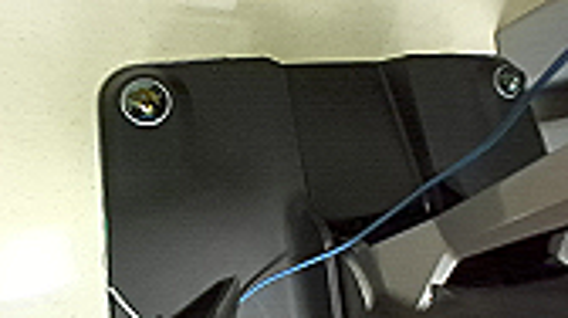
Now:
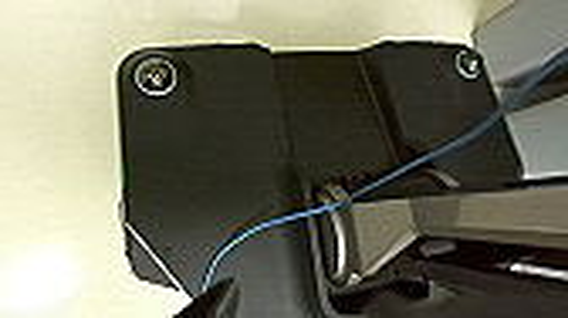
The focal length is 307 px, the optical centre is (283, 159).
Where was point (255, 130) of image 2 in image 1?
[264, 165]
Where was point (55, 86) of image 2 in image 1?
[33, 92]
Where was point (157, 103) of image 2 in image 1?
[147, 134]
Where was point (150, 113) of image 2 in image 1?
[138, 145]
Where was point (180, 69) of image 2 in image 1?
[175, 90]
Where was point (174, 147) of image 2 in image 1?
[167, 187]
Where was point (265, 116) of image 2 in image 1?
[276, 148]
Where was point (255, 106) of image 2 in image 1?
[264, 136]
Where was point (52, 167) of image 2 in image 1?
[30, 186]
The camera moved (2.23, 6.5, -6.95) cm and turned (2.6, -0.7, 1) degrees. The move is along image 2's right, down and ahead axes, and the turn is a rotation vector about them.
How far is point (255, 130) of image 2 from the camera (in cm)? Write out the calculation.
In image 1: (264, 165)
Lens distortion: small
Without the rotation = (264, 165) rotated by (-2.6, 0.7, -1) degrees = (268, 179)
Disparity in y = 179 - 130 = 49 px
Pixels from centre = 179 - 159 = 20 px
Depth = (focal length * move down - pixels from centre * move ahead) / disparity = (307 * 6.5 - 20 * (-6.95)) / 49 = (1995.5 - (-139)) / 49 = 2134.5 / 49 = 43.6 cm
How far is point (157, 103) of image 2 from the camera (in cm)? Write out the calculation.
In image 1: (147, 134)
Lens distortion: small
Without the rotation = (147, 134) rotated by (-2.6, 0.7, -1) degrees = (152, 150)
Disparity in y = 150 - 103 = 47 px
Pixels from centre = 150 - 159 = -9 px
Depth = (focal length * move down - pixels from centre * move ahead) / disparity = (307 * 6.5 - (-9) * (-6.95)) / 47 = (1995.5 - 62.55) / 47 = 1932.95 / 47 = 41.1 cm
